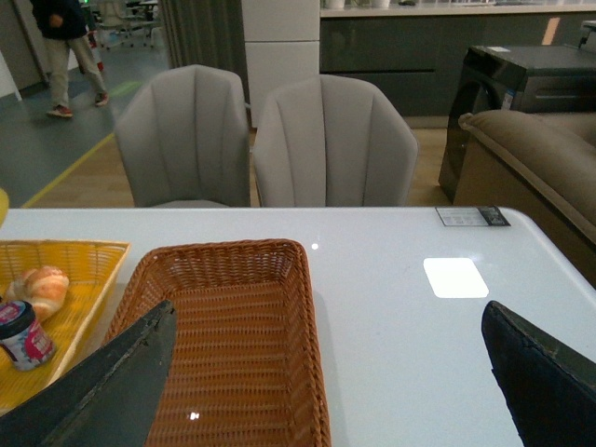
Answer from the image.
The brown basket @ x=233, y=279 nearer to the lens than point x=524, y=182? yes
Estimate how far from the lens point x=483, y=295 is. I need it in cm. 59.1 centimetres
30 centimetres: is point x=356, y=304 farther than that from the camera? yes
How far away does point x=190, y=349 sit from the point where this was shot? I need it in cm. 47.8 centimetres
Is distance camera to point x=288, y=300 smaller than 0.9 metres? yes
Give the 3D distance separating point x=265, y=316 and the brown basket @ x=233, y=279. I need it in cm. 9.0 centimetres
